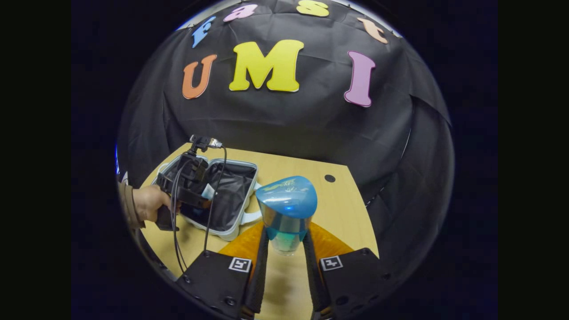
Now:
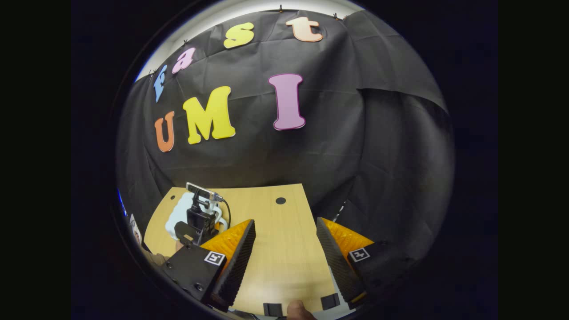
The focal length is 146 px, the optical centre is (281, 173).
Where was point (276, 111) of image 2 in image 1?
[350, 83]
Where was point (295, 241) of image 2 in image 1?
[352, 219]
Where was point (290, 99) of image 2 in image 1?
[363, 77]
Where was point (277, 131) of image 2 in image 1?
[345, 102]
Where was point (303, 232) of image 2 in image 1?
[359, 211]
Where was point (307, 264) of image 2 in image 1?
hidden
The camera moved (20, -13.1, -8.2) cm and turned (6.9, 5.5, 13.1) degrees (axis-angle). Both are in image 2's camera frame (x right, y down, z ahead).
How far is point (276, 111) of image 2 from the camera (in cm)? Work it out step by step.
Match in image 1: (350, 83)
Lens distortion: too large to triangulate
Depth ≈ 68.1 cm
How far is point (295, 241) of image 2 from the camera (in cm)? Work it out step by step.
Match in image 1: (352, 219)
Lens distortion: too large to triangulate
Depth ≈ 55.6 cm
